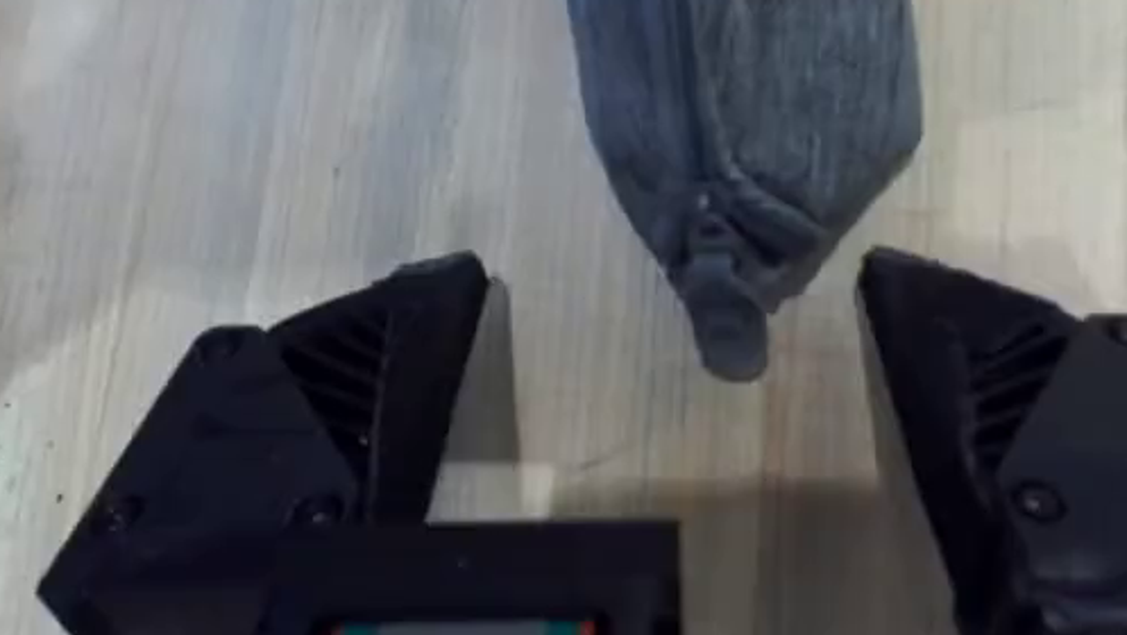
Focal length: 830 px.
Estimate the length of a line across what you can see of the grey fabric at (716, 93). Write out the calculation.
Actual size ≈ 7.8 cm
Edge pixels: (586, 108), (917, 70)
Apparent size = √((917 - 586)² + (108 - 70)²) = 333 px
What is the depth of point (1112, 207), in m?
0.22
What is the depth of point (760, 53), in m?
0.17
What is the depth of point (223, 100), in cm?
24.3
